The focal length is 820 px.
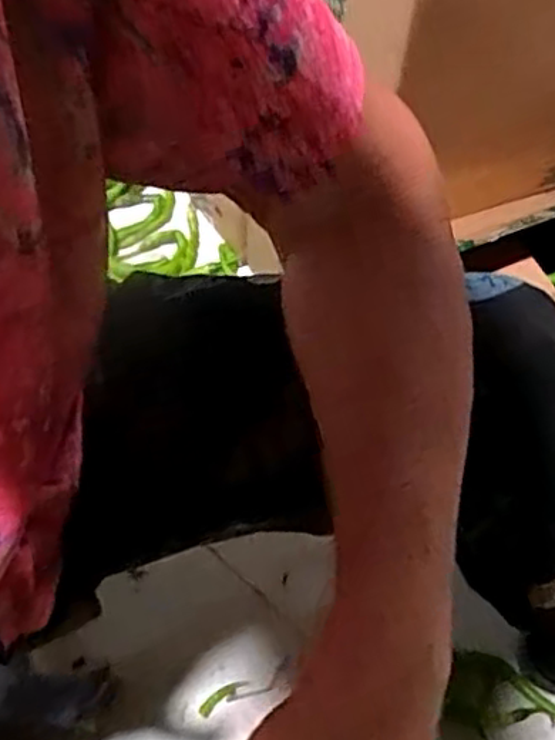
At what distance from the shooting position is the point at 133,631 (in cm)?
73.2

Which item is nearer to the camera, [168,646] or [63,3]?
[63,3]

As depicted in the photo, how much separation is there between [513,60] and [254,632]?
51.6 centimetres

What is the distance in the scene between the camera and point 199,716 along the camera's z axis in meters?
0.685

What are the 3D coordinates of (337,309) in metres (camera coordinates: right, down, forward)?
(0.025, -0.025, 0.328)

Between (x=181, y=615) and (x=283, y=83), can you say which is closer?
(x=283, y=83)

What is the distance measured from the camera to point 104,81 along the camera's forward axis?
0.899 feet

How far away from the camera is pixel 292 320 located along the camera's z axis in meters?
0.364

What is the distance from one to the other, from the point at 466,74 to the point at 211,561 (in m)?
0.476

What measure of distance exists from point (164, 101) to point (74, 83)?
0.035 m

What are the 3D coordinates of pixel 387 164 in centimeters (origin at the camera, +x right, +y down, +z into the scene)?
(4.6, -8.6, 33.5)

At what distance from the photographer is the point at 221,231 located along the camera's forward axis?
0.941 m

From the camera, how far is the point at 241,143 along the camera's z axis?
1.032 ft

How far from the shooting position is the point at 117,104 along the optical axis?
0.928 ft

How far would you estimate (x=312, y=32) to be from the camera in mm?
307

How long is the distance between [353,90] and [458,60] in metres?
0.326

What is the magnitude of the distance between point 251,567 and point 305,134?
0.520 meters

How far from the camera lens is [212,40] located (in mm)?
284

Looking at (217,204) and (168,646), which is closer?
(168,646)

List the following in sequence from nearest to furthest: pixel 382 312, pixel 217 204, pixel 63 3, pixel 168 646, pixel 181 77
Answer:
pixel 63 3
pixel 181 77
pixel 382 312
pixel 168 646
pixel 217 204

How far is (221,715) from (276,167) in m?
0.511

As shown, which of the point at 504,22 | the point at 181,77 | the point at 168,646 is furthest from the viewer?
the point at 168,646

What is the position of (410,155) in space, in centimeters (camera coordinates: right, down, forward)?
(5.7, -9.2, 34.1)
